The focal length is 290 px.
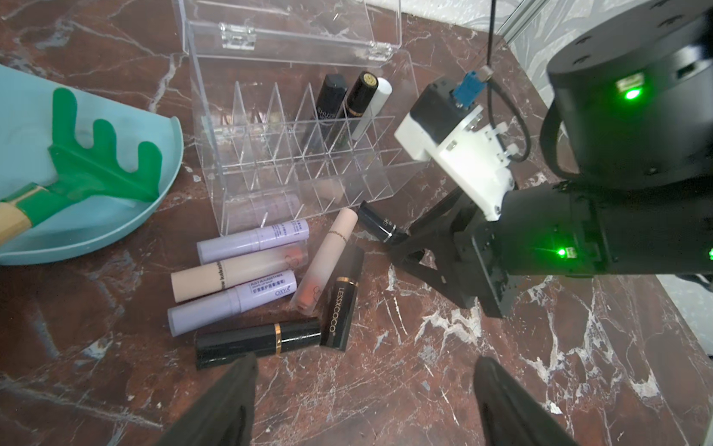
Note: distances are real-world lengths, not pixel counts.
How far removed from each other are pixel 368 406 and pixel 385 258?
0.377 ft

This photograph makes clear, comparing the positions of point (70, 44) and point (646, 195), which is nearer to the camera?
point (646, 195)

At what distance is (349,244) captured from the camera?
27.1cm

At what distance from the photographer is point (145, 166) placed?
7.69 inches

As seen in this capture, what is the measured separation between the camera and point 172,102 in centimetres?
25.1

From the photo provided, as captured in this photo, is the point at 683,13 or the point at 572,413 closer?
the point at 683,13

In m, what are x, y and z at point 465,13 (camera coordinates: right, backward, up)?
(0.236, -0.599, 0.424)

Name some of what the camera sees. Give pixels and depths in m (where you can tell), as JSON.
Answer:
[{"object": "green rake", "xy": [99, 162], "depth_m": 0.196}, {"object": "teal scoop", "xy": [87, 219], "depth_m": 0.192}, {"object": "clear organizer", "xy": [300, 144]}]

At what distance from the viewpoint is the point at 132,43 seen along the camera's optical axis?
25.5 cm

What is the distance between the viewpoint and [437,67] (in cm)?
46.4

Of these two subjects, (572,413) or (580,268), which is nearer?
(580,268)

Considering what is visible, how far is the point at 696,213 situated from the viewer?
12.6cm

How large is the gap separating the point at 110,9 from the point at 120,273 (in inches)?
9.13

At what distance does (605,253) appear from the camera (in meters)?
0.155

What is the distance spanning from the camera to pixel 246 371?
0.299 feet

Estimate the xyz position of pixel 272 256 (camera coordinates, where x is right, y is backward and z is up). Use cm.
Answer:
(-6.3, -22.0, -2.3)

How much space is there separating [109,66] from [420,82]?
364mm

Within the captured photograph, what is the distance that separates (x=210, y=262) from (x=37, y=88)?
172mm
